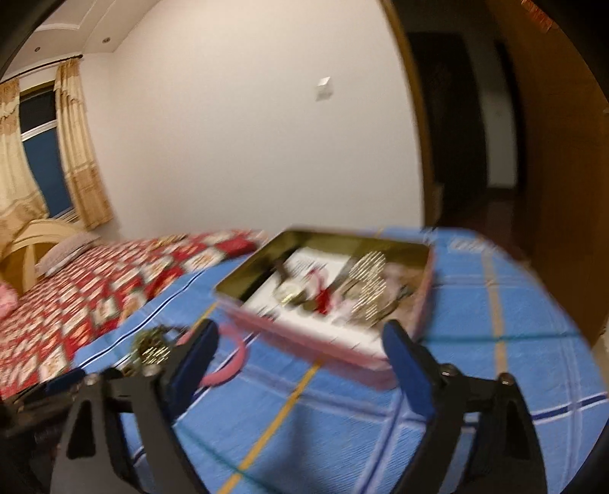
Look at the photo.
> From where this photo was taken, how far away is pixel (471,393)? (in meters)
0.050 meters
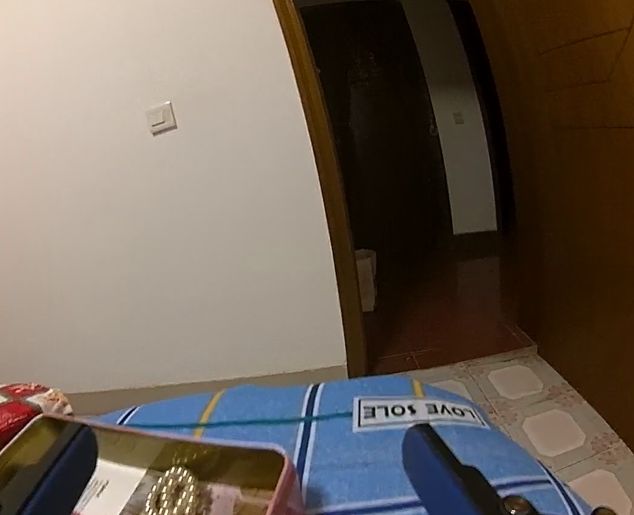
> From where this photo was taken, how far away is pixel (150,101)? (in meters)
1.059 meters
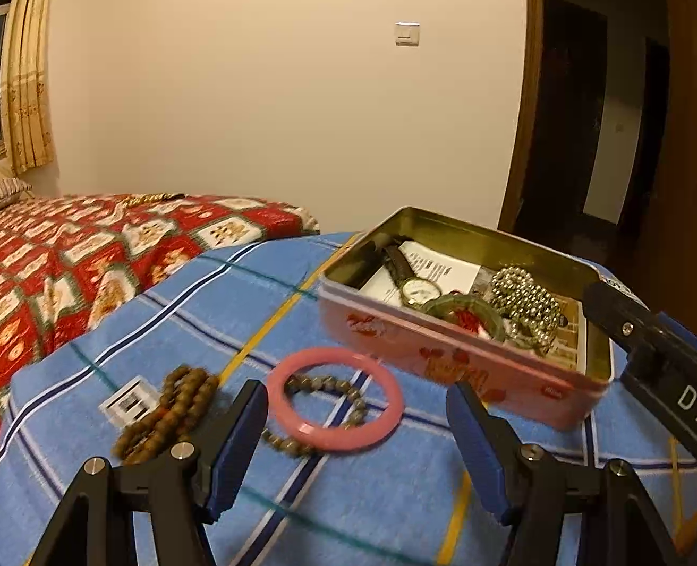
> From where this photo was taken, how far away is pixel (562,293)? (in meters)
0.263 meters
